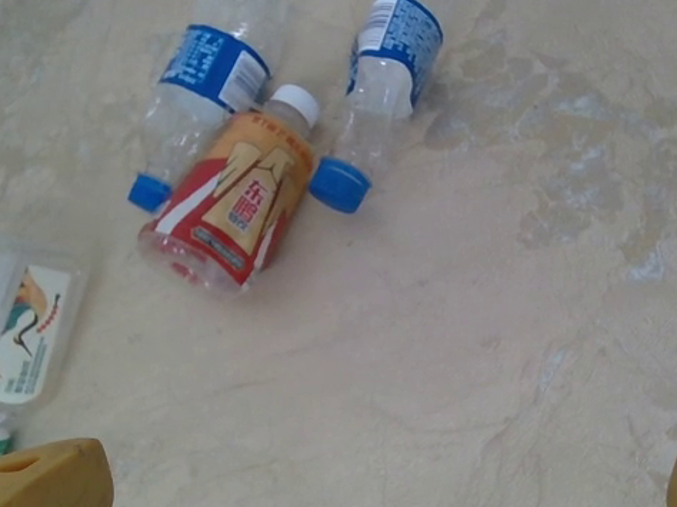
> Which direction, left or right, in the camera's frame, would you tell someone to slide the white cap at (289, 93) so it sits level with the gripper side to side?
right
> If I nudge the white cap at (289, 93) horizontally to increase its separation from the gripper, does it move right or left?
left
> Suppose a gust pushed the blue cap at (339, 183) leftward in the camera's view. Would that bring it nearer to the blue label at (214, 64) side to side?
yes
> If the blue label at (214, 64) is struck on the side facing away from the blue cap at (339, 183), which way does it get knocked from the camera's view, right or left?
right
